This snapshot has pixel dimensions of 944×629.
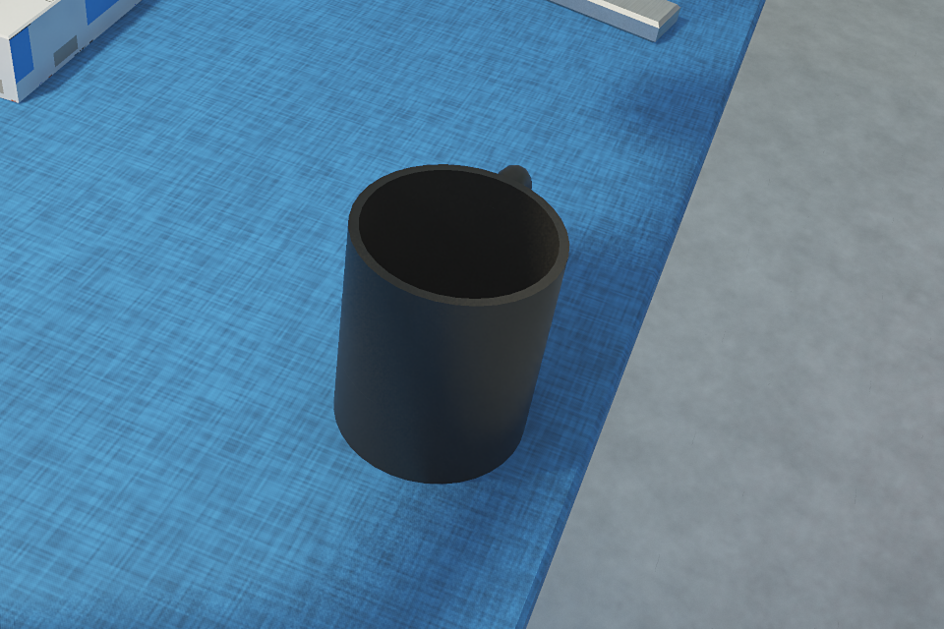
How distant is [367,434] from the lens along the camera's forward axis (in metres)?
0.36

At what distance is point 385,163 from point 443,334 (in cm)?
18.3

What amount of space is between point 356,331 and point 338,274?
96 millimetres

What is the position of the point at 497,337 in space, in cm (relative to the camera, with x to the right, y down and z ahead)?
(0.7, 0.7, 32.0)

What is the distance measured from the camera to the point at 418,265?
14.89 inches

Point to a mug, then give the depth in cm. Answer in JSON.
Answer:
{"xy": [433, 351], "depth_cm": 32.1}

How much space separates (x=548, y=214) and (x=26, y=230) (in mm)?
204

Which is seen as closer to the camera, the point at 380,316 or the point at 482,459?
the point at 380,316

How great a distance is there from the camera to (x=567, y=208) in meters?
0.48

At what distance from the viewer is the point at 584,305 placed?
1.423 ft

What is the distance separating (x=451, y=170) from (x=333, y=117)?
0.540 ft

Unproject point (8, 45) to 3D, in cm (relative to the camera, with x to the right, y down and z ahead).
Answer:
(-18.7, -10.9, 45.9)

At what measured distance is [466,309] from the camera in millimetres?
309

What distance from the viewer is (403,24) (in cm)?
57.2

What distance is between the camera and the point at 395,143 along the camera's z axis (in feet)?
1.62

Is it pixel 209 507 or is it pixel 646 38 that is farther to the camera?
pixel 646 38

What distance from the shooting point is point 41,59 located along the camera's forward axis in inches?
19.05

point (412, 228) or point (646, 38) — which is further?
point (646, 38)
